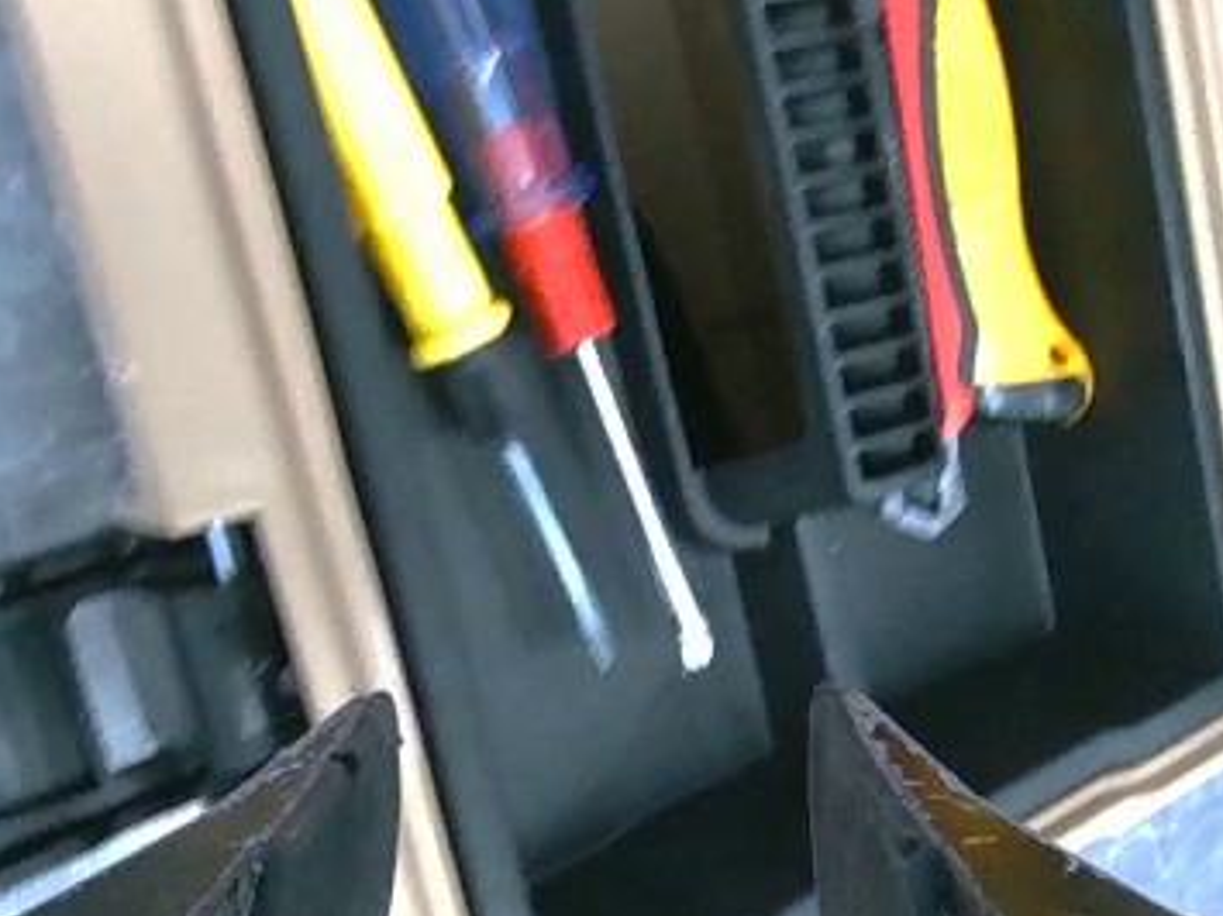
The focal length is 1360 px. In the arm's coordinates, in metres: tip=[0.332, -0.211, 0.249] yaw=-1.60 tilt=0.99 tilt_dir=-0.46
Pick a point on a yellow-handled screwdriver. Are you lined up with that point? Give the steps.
Yellow-handled screwdriver: pixel (397, 177)
Spot straight below the gripper: (389, 685)
Offset right in the image ≈ 0.014 m
Offset up in the image ≈ 0.085 m
Image right, in the arm's axes = (cos(yaw), sin(yaw)) = (cos(-1.60), sin(-1.60)) = (-0.029, -1.000)
Image up, in the arm's axes = (-sin(yaw), cos(yaw)) = (1.000, -0.029)
Move = offset right × image right + offset up × image up = 0.014 × (-0.029, -1.000) + 0.085 × (1.000, -0.029) = (0.085, -0.016) m
Goal = tip + move = (0.332, -0.211) + (0.085, -0.016) = (0.417, -0.227) m
Distance to move = √(0.085² + (-0.016)²) = 0.086 m
Lined up (within 0.02 m)? 0.086 ≥ 0.02, so no
